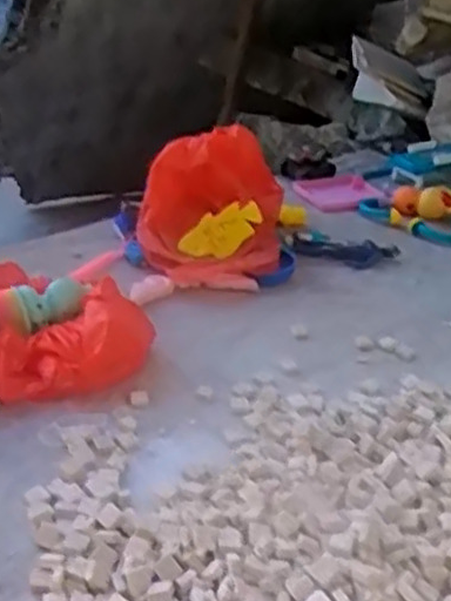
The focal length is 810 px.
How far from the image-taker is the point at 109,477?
0.625 metres

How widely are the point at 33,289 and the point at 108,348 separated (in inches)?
4.42

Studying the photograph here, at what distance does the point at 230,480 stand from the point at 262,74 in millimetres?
1058

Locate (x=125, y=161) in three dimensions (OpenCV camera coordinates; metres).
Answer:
(-0.238, -0.329, 1.897)

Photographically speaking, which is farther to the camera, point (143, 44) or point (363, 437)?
point (143, 44)

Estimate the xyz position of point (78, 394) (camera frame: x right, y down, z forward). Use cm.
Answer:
(-13.0, 8.3, 70.4)

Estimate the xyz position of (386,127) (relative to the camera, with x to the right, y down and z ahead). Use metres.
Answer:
(0.267, -0.287, 1.355)

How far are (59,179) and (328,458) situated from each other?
1.380 m

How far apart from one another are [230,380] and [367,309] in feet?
0.676

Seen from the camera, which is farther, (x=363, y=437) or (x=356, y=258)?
(x=356, y=258)

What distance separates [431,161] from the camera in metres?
1.103

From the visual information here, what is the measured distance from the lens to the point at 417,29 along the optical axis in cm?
119.7

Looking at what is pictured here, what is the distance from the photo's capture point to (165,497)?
607mm

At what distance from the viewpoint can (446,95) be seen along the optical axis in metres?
1.141

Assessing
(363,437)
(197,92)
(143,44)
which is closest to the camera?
(363,437)

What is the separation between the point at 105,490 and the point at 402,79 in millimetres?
861

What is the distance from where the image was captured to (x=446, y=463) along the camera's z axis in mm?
644

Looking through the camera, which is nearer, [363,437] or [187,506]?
[187,506]

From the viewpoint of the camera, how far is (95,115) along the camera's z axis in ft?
5.472

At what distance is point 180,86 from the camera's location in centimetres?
164.6

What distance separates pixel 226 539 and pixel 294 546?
49 mm

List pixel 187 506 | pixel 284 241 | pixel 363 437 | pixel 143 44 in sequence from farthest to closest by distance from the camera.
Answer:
pixel 143 44 → pixel 284 241 → pixel 363 437 → pixel 187 506

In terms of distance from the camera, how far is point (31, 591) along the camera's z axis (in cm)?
53.4
